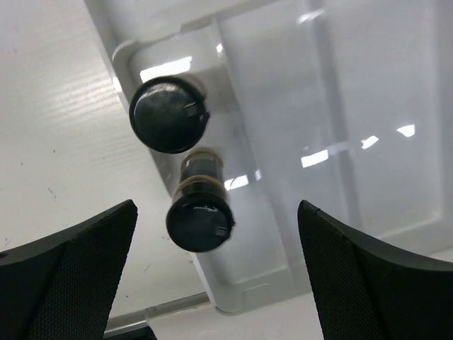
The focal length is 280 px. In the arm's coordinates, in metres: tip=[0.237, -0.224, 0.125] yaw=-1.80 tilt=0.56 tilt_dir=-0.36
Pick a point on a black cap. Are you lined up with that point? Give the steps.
Black cap: pixel (168, 116)
Going straight down, the gripper lands at: (213, 183)
Error right in the image ≈ -0.023 m
Error up in the image ≈ 0.045 m
Image right, in the arm's axes = (cos(yaw), sin(yaw)) = (cos(-1.80), sin(-1.80)) = (-0.227, -0.974)
Image up, in the arm's axes = (-sin(yaw), cos(yaw)) = (0.974, -0.227)
Move = error right · image right + error up · image up = -0.023 · (-0.227, -0.974) + 0.045 · (0.974, -0.227) = (0.049, 0.012) m
Goal = tip + move = (0.237, -0.224) + (0.049, 0.012) = (0.286, -0.212) m
Length of the move = √(0.049² + 0.012²) = 0.050 m
Lined up (within 0.02 m)? 0.050 ≥ 0.02, so no
